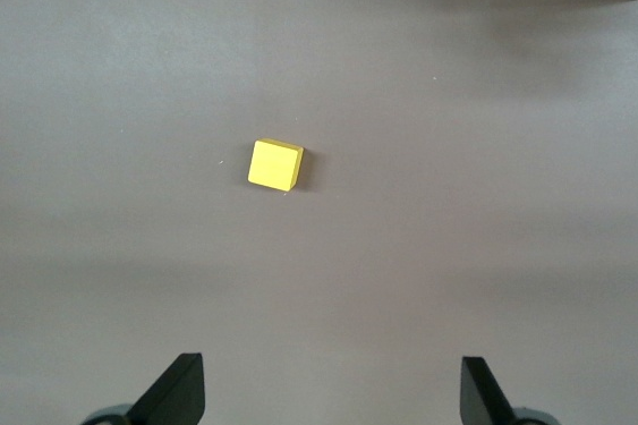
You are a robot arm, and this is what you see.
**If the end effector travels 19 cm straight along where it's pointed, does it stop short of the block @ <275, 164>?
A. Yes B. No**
A

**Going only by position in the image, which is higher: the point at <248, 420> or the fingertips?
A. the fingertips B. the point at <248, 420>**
A

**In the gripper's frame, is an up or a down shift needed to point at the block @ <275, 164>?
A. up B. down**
A

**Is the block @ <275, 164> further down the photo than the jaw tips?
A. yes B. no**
B

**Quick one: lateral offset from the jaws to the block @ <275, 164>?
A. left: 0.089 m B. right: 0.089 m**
A

